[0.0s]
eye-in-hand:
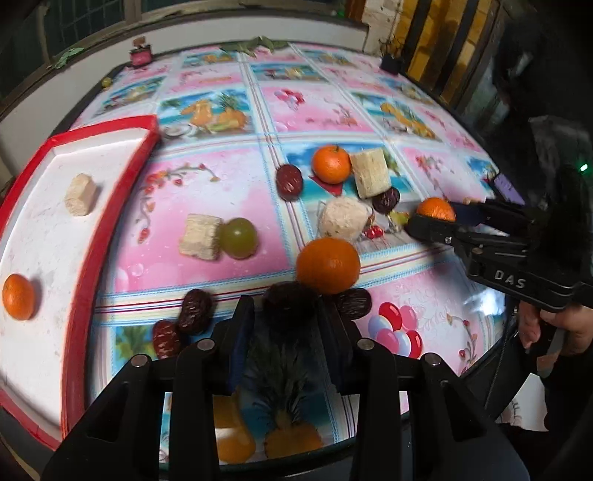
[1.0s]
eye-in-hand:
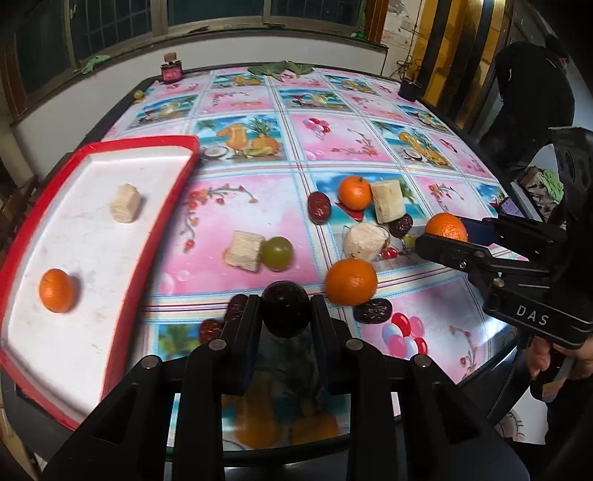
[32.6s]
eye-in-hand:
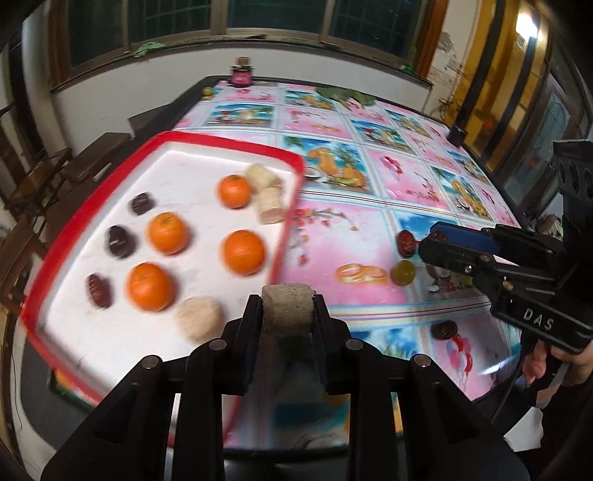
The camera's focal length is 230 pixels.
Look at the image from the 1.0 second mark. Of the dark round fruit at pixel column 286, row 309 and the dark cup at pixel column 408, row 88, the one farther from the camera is the dark cup.
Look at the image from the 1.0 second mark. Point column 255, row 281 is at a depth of 168 mm.
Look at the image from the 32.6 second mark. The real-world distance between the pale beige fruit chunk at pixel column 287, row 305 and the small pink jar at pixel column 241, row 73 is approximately 620 mm.
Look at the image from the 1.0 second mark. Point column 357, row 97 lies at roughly 420 mm from the camera.
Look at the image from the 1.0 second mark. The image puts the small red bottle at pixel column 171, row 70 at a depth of 414 mm.
